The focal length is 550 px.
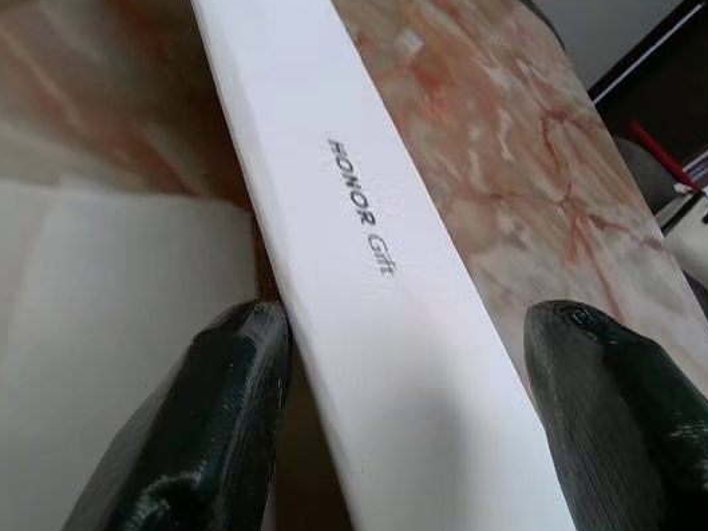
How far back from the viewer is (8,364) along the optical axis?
99 mm

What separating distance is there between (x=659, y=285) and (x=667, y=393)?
0.352 meters

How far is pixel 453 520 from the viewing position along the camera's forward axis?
0.306ft

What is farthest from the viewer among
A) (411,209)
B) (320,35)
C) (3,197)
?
(320,35)

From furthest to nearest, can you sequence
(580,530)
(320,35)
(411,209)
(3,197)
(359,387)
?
(320,35)
(411,209)
(3,197)
(359,387)
(580,530)

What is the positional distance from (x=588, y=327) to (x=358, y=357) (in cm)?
4.3

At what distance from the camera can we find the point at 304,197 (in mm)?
127

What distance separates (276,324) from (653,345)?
0.057 m

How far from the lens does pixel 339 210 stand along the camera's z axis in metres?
0.130

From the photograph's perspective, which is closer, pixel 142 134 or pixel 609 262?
pixel 142 134

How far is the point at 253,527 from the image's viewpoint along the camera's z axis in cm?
7.2

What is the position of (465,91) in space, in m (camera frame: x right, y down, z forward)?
(0.076, -0.120, 0.374)

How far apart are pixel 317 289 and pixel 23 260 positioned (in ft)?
0.202

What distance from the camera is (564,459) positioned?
85 mm

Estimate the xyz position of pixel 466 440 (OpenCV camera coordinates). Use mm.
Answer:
(22, 35, 106)

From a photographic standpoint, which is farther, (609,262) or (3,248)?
(609,262)

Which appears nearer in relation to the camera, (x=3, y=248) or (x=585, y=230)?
(x=3, y=248)

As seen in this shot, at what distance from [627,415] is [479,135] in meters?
0.293

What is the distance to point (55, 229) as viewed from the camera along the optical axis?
0.403 feet

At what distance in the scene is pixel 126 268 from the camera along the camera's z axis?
0.125 meters

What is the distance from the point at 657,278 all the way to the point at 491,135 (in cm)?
16.0

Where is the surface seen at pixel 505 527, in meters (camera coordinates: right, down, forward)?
(0.028, 0.048, 0.097)

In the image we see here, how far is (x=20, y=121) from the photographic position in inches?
5.50
